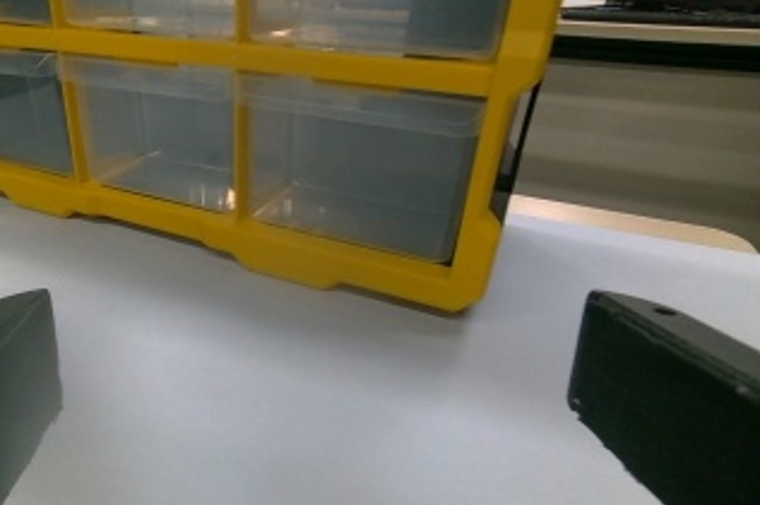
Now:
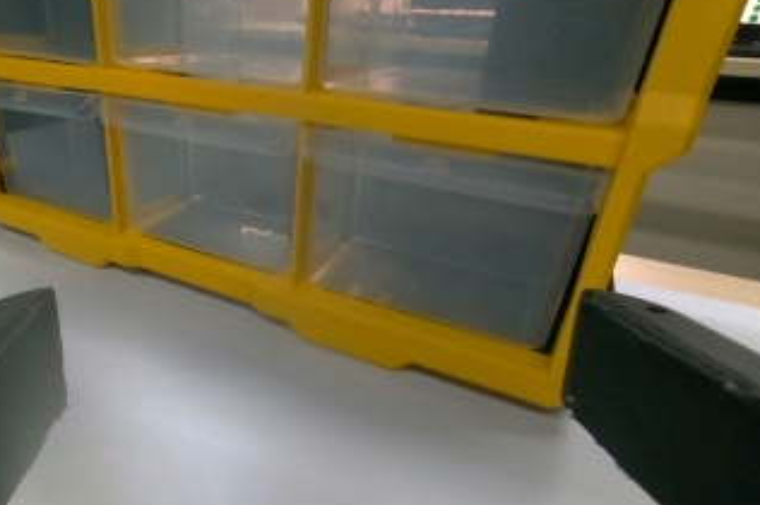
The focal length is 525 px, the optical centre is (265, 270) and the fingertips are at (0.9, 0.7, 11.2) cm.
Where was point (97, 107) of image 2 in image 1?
[53, 65]
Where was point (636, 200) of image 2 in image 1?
[505, 123]
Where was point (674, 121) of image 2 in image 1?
[527, 54]
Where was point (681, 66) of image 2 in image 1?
[530, 6]
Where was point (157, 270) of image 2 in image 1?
[117, 217]
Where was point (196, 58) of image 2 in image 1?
[145, 20]
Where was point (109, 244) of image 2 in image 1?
[71, 194]
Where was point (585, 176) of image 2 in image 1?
[466, 105]
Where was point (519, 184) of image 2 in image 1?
[415, 114]
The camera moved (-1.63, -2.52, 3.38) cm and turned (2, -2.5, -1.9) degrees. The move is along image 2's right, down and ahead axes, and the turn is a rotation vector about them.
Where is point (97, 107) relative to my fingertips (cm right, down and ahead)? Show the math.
Same point in image 1: (53, 65)
Lens distortion: small
Without the rotation = (53, 65) rotated by (-2, 2.5, 1.9) degrees = (88, 83)
Shift in y = 83 - 107 = -24 px
Pixels from centre = 83 - 270 = -187 px
Depth = (focal length * move down - pixels from centre * move ahead) / shift = (525 * (-2.52) - (-187) * 3.38) / (-24) = (-1323 - (-632.06)) / (-24) = -690.94 / (-24) = 28.8 cm
Right of the camera = (x - centre x) * depth / focal length = (97 - 265) * 28.8 / 525 = -9.2 cm
Down from the camera = (y - centre y) * depth / focal length = (107 - 270) * 28.8 / 525 = -8.9 cm
Offset = (right, down, depth) - fingertips = (-9.2, -8.9, 28.8) - (0.9, 0.7, 11.2) = (-10.1, -9.6, 17.6) cm
Is that point where the fingertips would close? no
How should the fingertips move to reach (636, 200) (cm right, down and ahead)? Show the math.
Same point in image 1: (505, 123)
Lens distortion: small
Without the rotation = (505, 123) rotated by (-2, 2.5, 1.9) degrees = (536, 148)
Shift in x = 536 - 636 = -100 px
Pixels from centre = 536 - 265 = 271 px
Depth = (focal length * move right - pixels from centre * move ahead) / shift = (525 * (-1.63) - 271 * 3.38) / (-100) = (-855.75 - 915.98) / (-100) = -1771.73 / (-100) = 17.7 cm
Right of the camera = (x - centre x) * depth / focal length = (636 - 265) * 17.7 / 525 = 12.5 cm
Down from the camera = (y - centre y) * depth / focal length = (200 - 270) * 17.7 / 525 = -2.4 cm
Offset = (right, down, depth) - fingertips = (12.5, -2.4, 17.7) - (0.9, 0.7, 11.2) = (11.6, -3.1, 6.5) cm
Is that point where the fingertips would close? no
